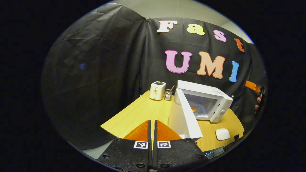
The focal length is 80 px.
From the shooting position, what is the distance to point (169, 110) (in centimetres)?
61.1

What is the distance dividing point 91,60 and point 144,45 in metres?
0.721

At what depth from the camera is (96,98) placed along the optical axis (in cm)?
49.6

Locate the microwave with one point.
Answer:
[203,102]

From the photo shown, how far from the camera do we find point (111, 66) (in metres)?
0.580

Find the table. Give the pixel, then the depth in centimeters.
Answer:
[141,112], 54.0 centimeters

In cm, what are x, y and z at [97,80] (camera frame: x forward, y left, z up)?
(48.3, 43.4, 6.2)

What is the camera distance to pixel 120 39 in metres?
0.556

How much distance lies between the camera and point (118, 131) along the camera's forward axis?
12.76 inches

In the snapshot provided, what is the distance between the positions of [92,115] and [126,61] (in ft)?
2.244

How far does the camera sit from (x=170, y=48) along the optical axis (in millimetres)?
821

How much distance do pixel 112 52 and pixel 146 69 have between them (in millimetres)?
514

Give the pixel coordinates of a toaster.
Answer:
[157,90]

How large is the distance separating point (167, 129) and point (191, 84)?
529mm

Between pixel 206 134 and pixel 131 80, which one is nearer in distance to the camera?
pixel 206 134

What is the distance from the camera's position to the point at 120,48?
60.3 cm

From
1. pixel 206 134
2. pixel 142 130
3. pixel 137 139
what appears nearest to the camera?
pixel 137 139

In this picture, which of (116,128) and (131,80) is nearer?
(116,128)

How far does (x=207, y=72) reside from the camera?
0.709 m

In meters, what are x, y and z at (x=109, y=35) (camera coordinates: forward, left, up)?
(0.425, 0.373, 0.506)
